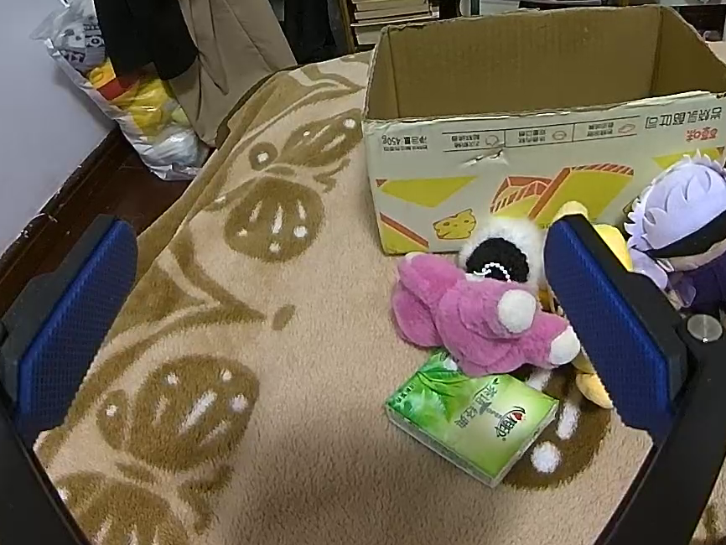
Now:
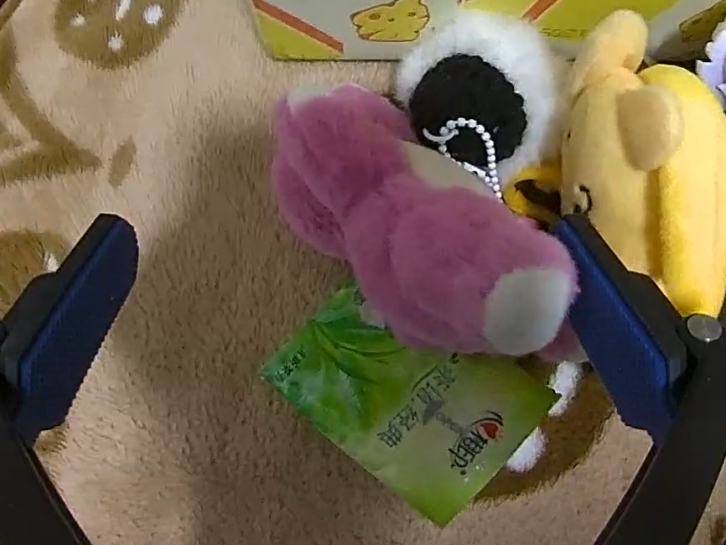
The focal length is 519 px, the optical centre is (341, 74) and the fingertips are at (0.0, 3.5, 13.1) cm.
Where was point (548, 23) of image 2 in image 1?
[539, 220]
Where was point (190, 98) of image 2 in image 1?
[332, 278]
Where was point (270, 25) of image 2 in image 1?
[388, 232]
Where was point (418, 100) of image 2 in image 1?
[470, 263]
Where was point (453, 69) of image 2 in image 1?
[488, 244]
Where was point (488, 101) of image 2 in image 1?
[507, 257]
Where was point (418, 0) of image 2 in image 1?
[469, 213]
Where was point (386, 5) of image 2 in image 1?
[452, 217]
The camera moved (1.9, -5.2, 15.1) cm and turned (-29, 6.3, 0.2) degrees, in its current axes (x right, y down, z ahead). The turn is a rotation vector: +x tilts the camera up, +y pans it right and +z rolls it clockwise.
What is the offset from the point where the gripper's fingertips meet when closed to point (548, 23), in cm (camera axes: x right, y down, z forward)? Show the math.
Same point in image 1: (539, 220)
Lens distortion: too large to triangulate
Estimated depth ~ 18.0 cm
Right of the camera ~ 7.6 cm
Down from the camera ~ -1.9 cm
From the fingertips = (right, down, depth) - fingertips = (7.6, -1.9, 18.0) - (0.0, 3.5, 13.1) = (7.6, -5.4, 4.9) cm
Would closing now pinch that exact spot? no
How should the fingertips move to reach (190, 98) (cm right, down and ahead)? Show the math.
Same point in image 1: (332, 278)
Lens distortion: too large to triangulate
Estimated depth ~ 22.0 cm
Right of the camera ~ -6.6 cm
Down from the camera ~ 1.1 cm
From the fingertips = (right, down, depth) - fingertips = (-6.6, 1.1, 22.0) - (0.0, 3.5, 13.1) = (-6.6, -2.4, 8.9) cm
Would closing now pinch that exact spot? no
